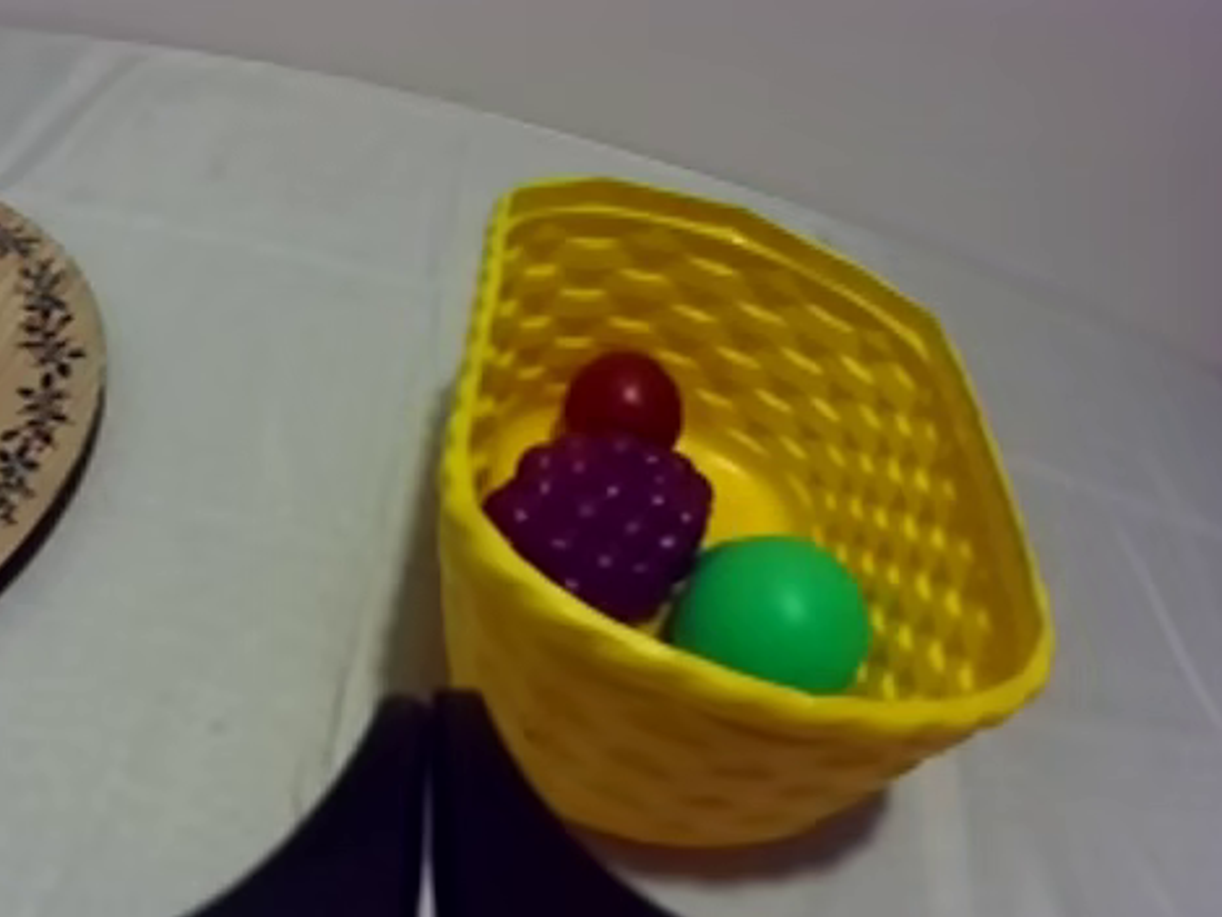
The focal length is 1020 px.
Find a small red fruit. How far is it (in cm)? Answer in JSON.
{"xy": [621, 397], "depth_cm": 37.4}
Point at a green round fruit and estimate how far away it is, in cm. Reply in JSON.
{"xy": [767, 613], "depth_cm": 30.9}
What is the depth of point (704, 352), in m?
0.40
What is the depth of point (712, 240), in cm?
37.2
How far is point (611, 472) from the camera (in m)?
0.33
